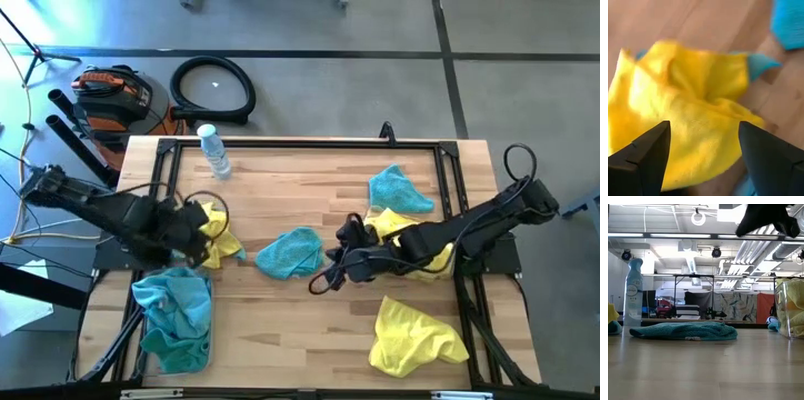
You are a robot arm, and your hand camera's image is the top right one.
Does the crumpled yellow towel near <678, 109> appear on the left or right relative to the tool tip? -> For alignment with the crumpled yellow towel near <678, 109>, the direction of travel is left.
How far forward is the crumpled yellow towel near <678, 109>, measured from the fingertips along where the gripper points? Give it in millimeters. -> Moving straight along its axis, the tool tip reaches the level of the crumpled yellow towel near <678, 109> after 65 mm.
